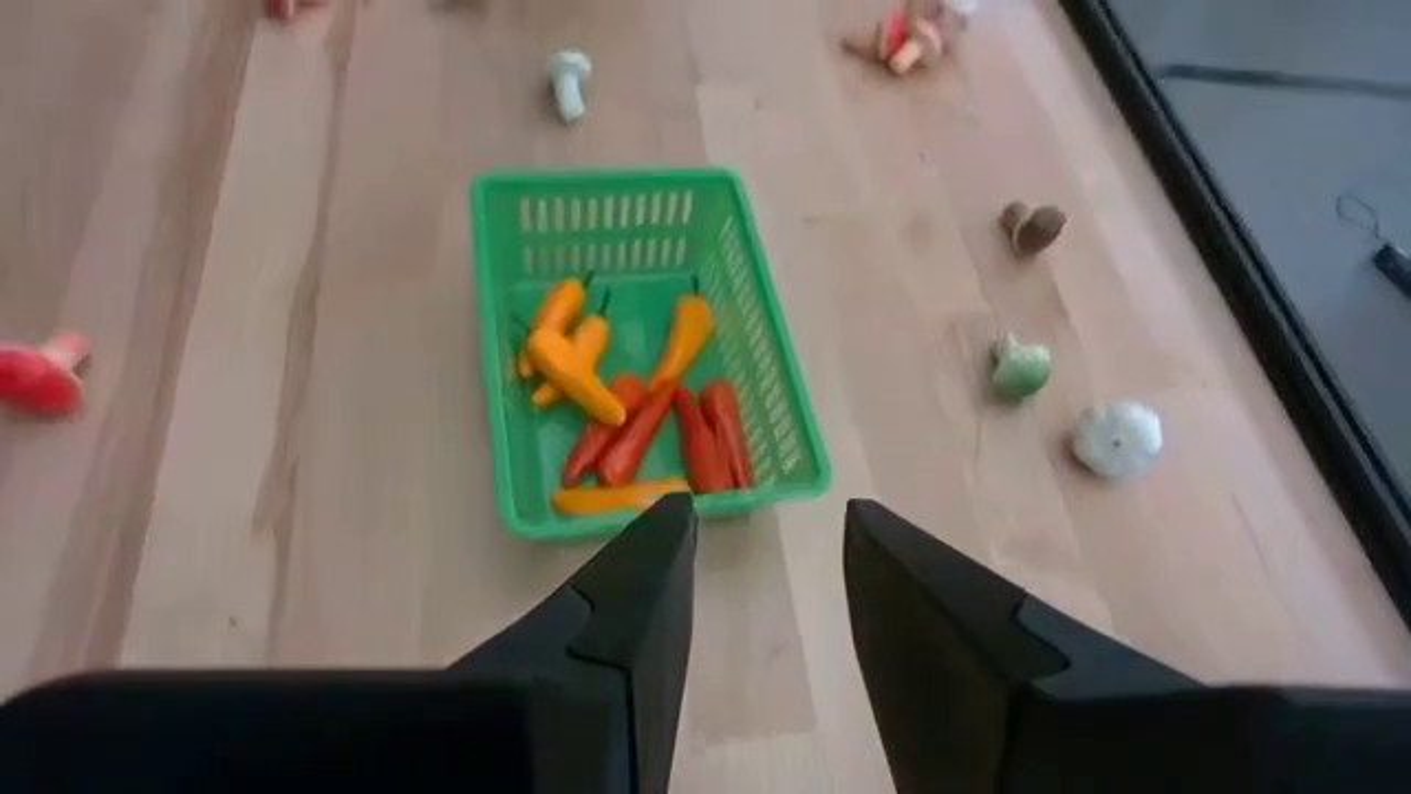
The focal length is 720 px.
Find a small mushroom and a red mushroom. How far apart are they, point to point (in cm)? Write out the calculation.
Small mushroom: at (569, 67), depth ≈ 37.4 cm
Red mushroom: at (40, 387), depth ≈ 25.2 cm
Gap across the image ≈ 23.6 cm
Depth gap = 37.4 − 25.2 = 12.2 cm
Total distance = √(gap across the image² + depth gap²) = √(23.6² + 12.2²) = 26.6 cm
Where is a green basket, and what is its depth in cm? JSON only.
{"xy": [649, 230], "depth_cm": 32.2}
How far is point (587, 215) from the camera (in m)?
0.31
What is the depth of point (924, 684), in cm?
7.7
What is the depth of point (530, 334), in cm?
29.2
